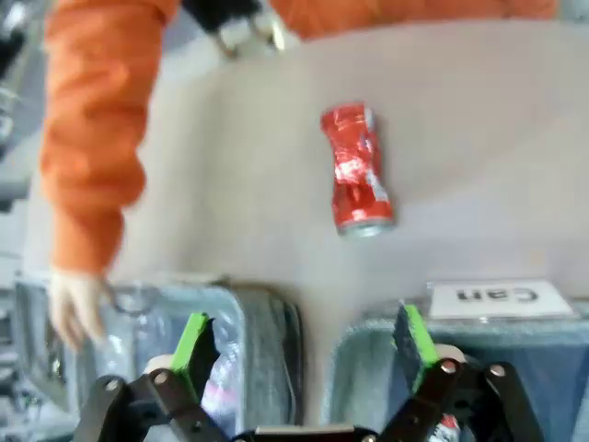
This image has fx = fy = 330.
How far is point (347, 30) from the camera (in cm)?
37.6
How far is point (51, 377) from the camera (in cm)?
49.8
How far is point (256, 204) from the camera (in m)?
0.37
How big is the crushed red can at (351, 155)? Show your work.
True size ~ 12.7 cm
Endpoints: (341, 105), (367, 236)
Apparent size = sqrt((367 - 341)**2 + (236 - 105)**2) = 134 px
